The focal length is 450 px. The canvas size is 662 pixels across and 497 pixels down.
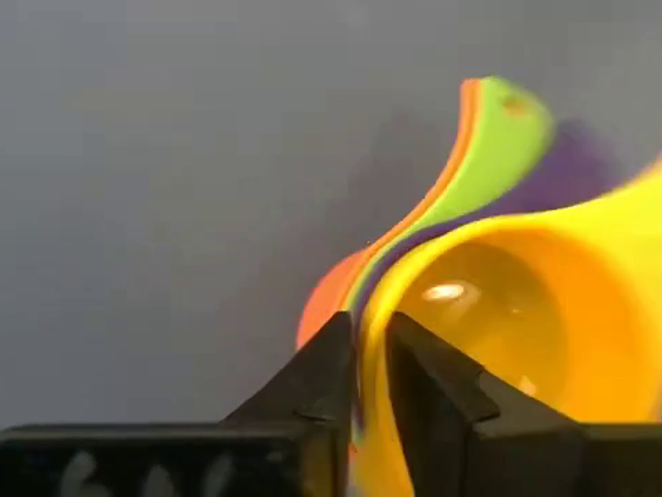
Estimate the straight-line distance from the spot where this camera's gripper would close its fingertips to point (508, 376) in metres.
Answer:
0.049

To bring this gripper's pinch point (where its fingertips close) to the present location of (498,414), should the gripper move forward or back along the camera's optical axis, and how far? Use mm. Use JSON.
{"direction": "back", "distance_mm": 50}

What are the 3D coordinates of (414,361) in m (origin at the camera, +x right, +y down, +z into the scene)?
(0.015, 0.020, 0.080)

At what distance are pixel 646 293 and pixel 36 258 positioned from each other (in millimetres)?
173

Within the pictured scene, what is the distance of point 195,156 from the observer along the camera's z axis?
0.511 ft

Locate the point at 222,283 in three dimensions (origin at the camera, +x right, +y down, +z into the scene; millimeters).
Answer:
(-38, 12, 154)

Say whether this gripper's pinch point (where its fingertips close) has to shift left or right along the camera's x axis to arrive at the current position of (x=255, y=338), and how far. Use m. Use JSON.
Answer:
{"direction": "left", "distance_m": 0.036}

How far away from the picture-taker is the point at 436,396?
0.069m

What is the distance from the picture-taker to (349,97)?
0.186 metres

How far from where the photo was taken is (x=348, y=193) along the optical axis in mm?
180

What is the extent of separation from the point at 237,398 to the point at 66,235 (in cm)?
7.6

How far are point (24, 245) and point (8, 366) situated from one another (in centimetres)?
3.5

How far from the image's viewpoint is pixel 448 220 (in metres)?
0.122

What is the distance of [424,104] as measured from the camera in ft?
0.667

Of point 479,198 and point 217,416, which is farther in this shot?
point 217,416

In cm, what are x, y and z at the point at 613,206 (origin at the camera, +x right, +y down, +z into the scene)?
(7.7, -1.1, 12.1)

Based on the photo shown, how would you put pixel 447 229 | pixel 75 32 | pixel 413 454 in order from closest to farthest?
pixel 413 454, pixel 447 229, pixel 75 32

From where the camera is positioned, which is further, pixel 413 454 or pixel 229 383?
pixel 229 383

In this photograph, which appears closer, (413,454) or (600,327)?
(413,454)

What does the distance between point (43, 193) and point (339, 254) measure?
0.333 ft

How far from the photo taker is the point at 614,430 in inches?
1.39

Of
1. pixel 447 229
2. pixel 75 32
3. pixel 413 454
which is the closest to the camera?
pixel 413 454

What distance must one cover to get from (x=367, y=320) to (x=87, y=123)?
0.111 m

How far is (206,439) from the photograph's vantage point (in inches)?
1.36

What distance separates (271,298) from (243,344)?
0.019m

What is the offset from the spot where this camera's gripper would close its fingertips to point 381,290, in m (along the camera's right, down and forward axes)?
(0.002, -0.010, -0.003)

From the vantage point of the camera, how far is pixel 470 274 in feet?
0.419
